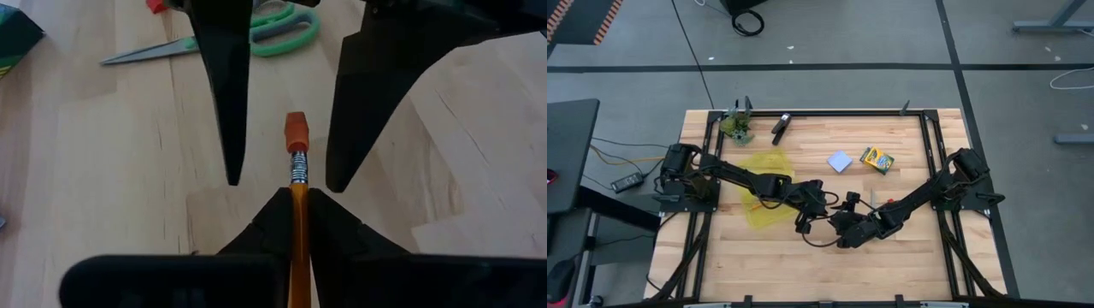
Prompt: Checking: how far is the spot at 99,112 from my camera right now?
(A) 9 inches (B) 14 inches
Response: A

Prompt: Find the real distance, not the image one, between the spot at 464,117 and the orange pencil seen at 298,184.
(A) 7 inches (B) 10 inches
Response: A

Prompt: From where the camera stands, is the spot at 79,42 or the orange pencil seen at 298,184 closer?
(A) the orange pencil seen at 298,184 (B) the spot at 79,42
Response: A

